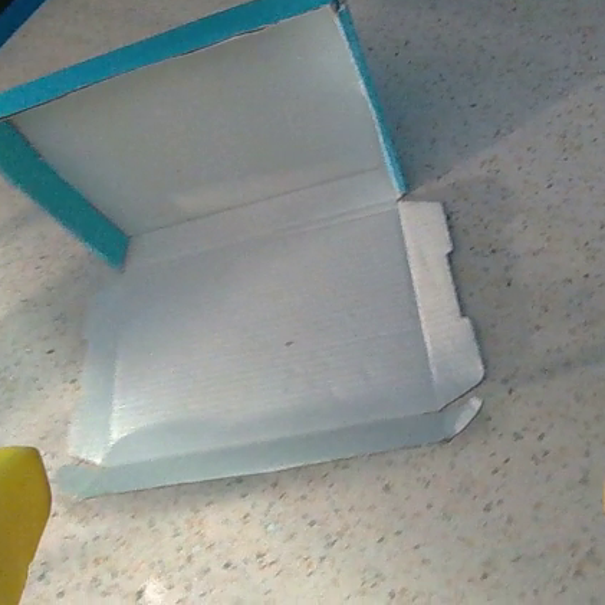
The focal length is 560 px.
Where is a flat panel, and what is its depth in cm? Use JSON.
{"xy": [272, 332], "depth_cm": 32.5}
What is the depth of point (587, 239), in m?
0.29
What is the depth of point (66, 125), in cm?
29.4
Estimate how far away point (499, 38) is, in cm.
37.3
